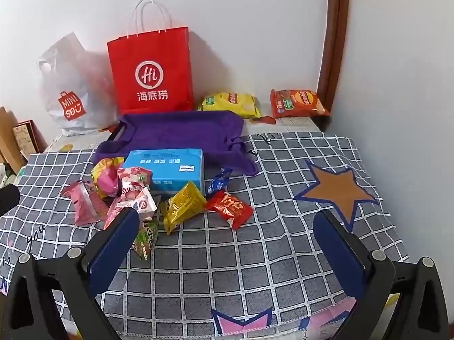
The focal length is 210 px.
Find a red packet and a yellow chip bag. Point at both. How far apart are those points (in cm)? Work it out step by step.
Red packet: pixel (230, 207), depth ≈ 33.5 cm
Yellow chip bag: pixel (241, 104), depth ≈ 62.4 cm
Gap in the image plane ≈ 24.0 cm
Depth gap = 62.4 - 33.5 = 28.9 cm
Distance = √(gap in the image plane² + depth gap²) = √(24.0² + 28.9²) = 37.6 cm
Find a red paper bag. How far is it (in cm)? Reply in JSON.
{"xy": [150, 64], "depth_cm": 50.3}
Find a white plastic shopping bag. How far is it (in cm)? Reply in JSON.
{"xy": [77, 89], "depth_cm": 46.8}
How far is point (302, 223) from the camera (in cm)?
31.8
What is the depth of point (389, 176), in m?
0.404
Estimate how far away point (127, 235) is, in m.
0.089
